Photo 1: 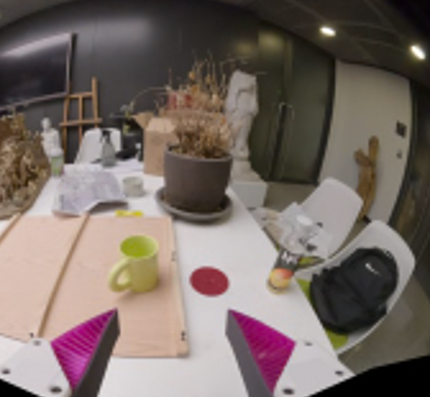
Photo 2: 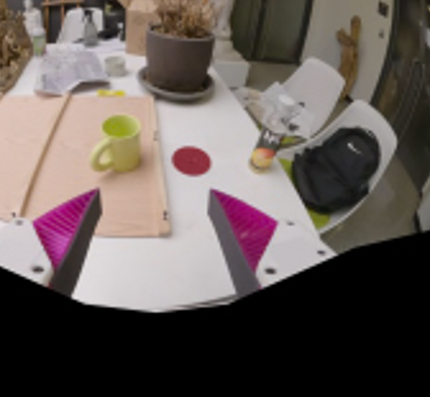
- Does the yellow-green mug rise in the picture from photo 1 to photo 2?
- Yes
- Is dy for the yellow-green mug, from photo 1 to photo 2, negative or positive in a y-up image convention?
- Positive
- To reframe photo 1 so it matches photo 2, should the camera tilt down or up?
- Down
